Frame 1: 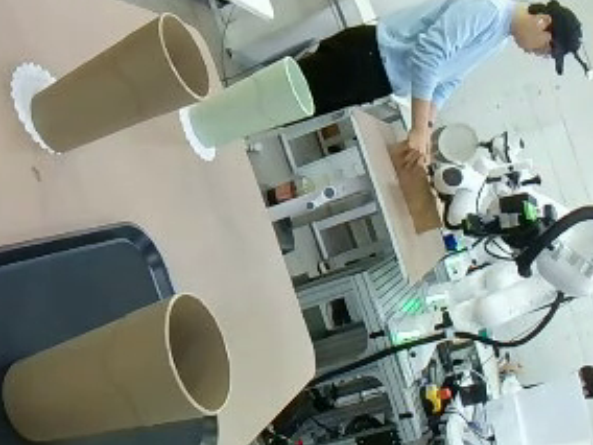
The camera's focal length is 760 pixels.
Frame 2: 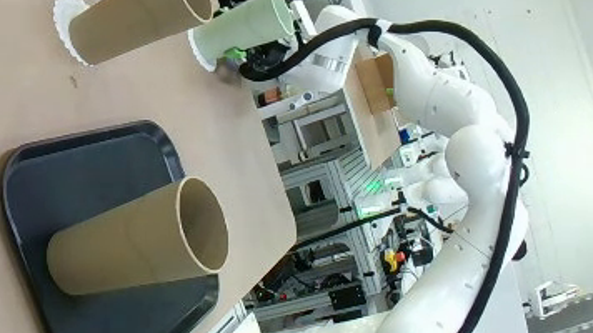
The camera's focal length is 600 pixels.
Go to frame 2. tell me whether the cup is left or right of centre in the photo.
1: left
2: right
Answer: 1
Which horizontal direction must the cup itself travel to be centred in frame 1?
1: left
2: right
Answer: 2
